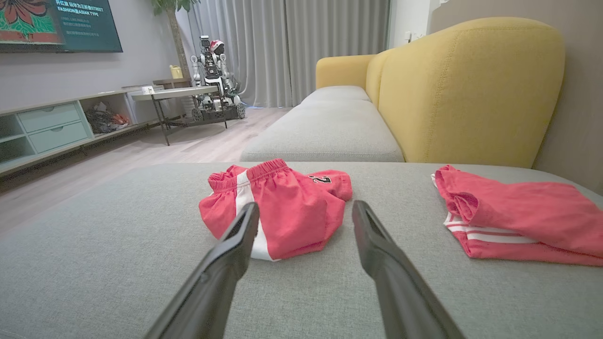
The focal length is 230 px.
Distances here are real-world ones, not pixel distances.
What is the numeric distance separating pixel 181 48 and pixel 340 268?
3.953 metres

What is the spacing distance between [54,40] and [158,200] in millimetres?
2657

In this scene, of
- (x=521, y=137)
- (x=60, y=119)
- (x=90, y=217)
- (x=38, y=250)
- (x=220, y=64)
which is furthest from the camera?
(x=220, y=64)

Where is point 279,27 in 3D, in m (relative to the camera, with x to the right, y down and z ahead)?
(-0.341, -2.200, 3.596)

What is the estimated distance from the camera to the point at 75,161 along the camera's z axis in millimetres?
2001

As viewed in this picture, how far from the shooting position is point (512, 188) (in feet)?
1.113

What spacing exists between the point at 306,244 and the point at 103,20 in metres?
3.312

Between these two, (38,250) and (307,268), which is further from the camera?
(38,250)

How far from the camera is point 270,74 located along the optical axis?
3.890m

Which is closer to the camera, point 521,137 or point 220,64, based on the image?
point 521,137

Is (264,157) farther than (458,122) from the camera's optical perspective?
Yes

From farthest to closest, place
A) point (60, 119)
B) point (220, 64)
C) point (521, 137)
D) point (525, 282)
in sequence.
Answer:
point (220, 64) > point (60, 119) > point (521, 137) > point (525, 282)

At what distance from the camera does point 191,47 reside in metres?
3.695

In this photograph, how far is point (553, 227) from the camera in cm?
25.6

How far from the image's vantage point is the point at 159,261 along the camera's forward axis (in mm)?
299

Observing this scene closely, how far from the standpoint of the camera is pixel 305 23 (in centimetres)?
351.8

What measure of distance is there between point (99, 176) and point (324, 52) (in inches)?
128.75

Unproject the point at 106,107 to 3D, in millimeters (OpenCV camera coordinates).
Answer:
(-1984, -636, 2334)

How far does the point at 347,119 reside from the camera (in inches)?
39.97

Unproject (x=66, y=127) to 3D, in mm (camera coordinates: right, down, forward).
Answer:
(-1870, -336, 1798)

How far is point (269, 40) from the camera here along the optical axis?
3.694 m

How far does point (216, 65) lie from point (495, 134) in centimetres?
304.5

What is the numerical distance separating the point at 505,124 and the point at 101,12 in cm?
342.3
